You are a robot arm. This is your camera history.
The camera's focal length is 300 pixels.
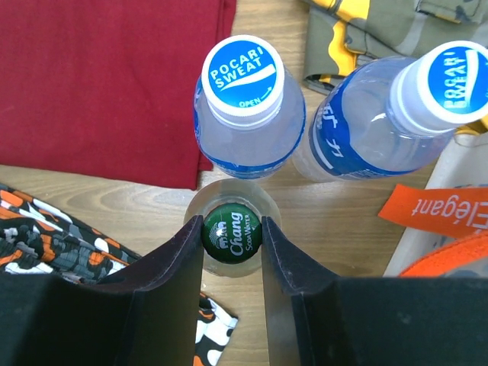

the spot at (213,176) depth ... 31 cm
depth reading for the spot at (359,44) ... 29 cm
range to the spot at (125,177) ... 30 cm
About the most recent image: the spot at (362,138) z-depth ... 14 cm
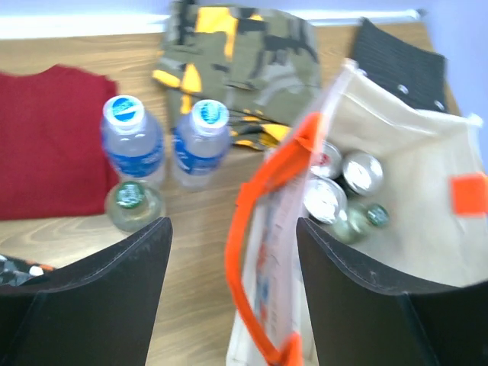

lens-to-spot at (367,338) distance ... 6 cm
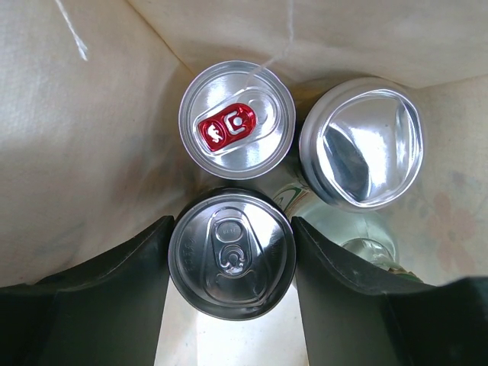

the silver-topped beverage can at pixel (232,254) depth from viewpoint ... 12 cm
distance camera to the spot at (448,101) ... 12 cm
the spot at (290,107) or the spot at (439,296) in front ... the spot at (439,296)
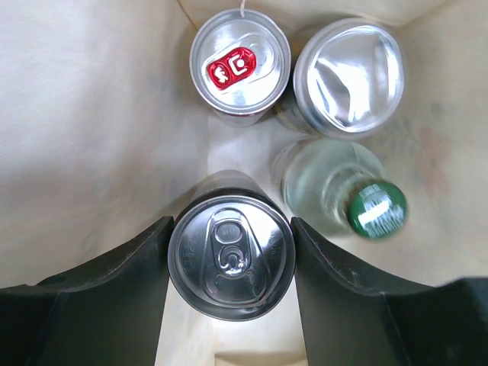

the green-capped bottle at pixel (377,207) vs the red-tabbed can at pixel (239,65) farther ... the red-tabbed can
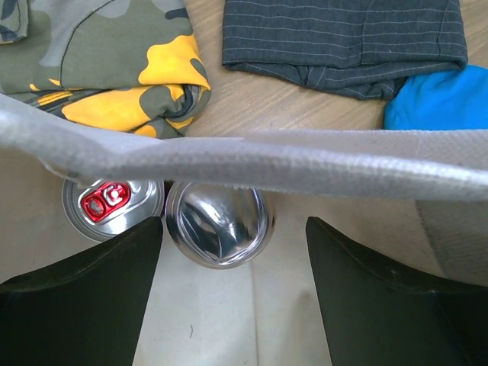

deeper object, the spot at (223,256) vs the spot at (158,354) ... the spot at (158,354)
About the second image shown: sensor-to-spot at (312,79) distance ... 54 cm
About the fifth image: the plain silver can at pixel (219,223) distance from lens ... 14 cm
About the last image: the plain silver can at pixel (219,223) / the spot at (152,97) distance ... 17 cm
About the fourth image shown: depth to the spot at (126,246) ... 10 cm
